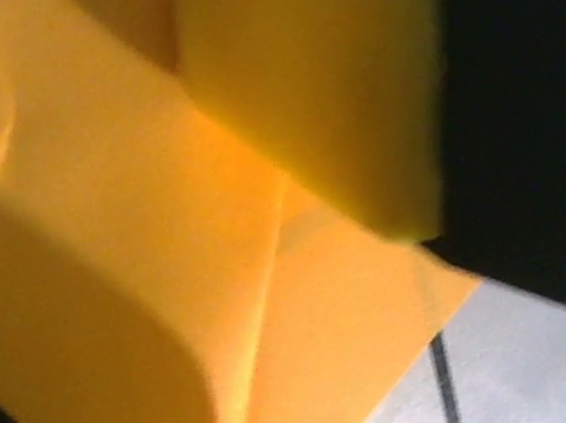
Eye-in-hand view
nearer of the point at (182, 202) and the point at (407, 368):
The point at (182, 202).
estimated depth of the point at (523, 375):
14.5 cm.
the point at (20, 86) depth (from camera):
7.1 cm.
the point at (261, 329) camera distance:
9.5 cm.
closest to lens, the point at (366, 235) or the point at (115, 73):
The point at (115, 73).
